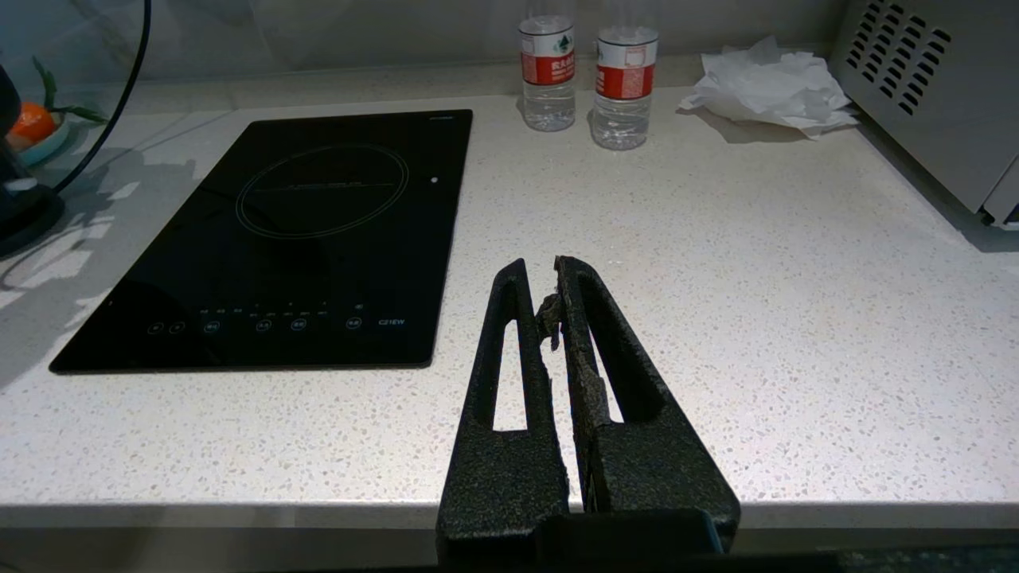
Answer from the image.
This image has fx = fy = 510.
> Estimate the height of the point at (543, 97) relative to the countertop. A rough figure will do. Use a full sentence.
Measured up from the countertop, the point at (543, 97) is at 0.04 metres.
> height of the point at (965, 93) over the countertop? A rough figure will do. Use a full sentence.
Measured up from the countertop, the point at (965, 93) is at 0.09 metres.
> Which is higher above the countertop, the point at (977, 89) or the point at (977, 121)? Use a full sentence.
Of the point at (977, 89) and the point at (977, 121), the point at (977, 89) is higher.
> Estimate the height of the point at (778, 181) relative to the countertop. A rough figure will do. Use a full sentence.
Relative to the countertop, the height of the point at (778, 181) is 0.00 metres.
